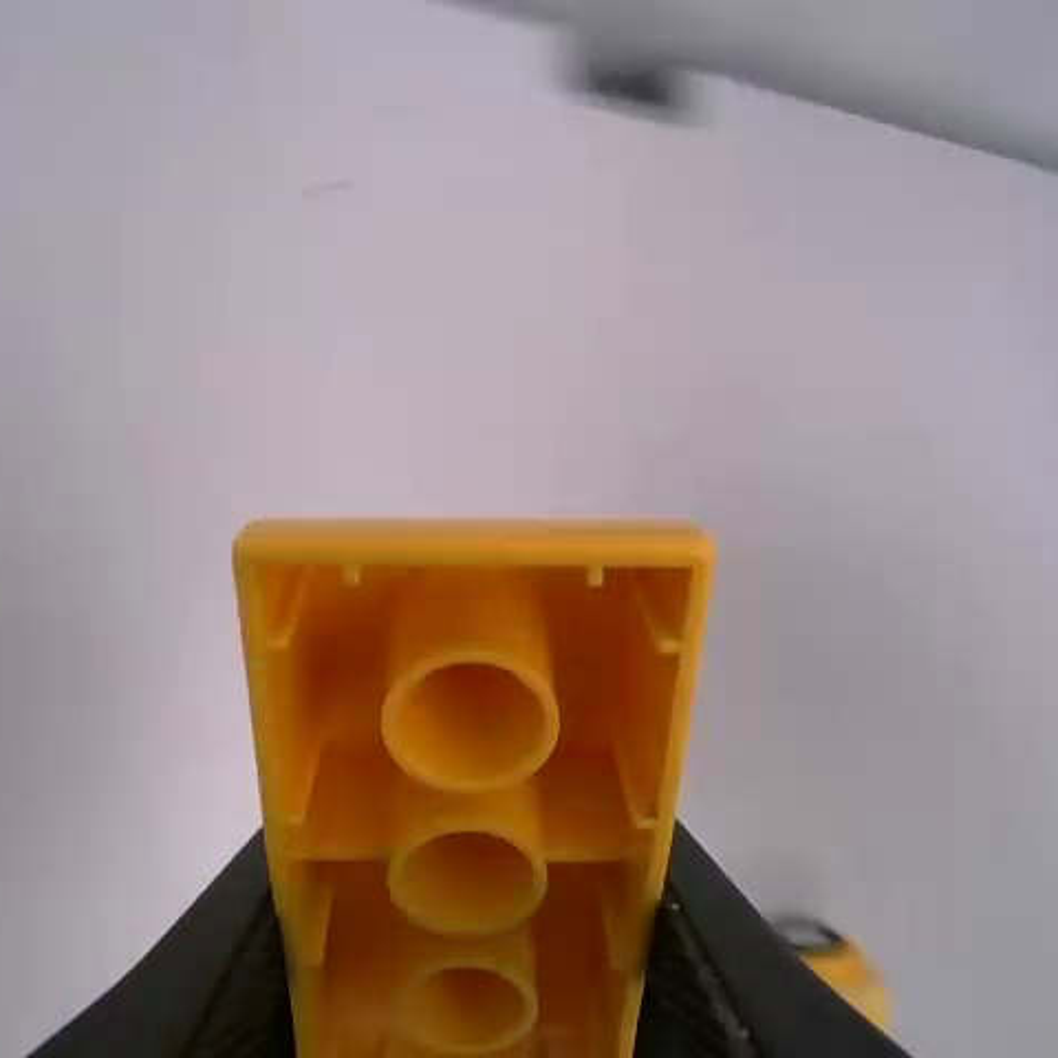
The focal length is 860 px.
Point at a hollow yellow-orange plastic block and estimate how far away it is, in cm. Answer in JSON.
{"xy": [470, 684], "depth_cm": 7.9}
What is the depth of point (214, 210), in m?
0.275
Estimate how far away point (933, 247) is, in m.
0.440
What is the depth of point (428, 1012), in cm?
8.3
